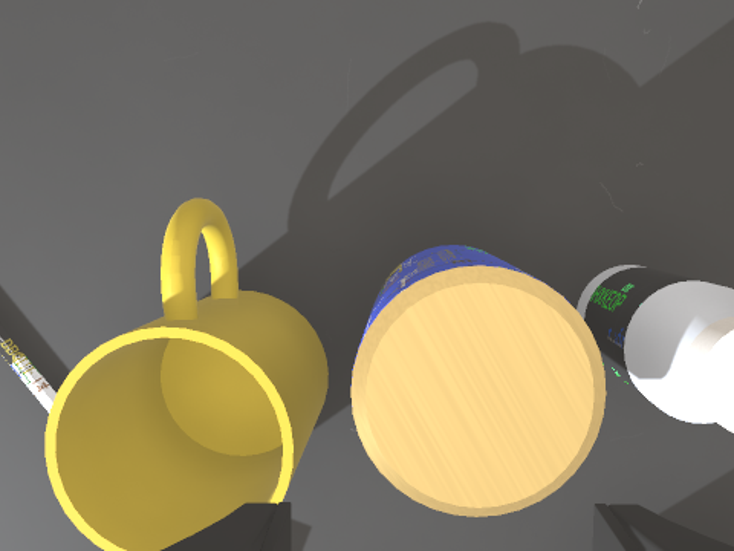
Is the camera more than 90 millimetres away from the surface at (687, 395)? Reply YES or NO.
YES
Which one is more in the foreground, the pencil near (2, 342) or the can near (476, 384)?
The can
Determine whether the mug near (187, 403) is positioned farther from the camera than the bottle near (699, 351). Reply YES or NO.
YES
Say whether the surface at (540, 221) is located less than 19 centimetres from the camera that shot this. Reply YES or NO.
NO
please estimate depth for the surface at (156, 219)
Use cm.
32.0 centimetres
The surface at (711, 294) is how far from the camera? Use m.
0.223 metres
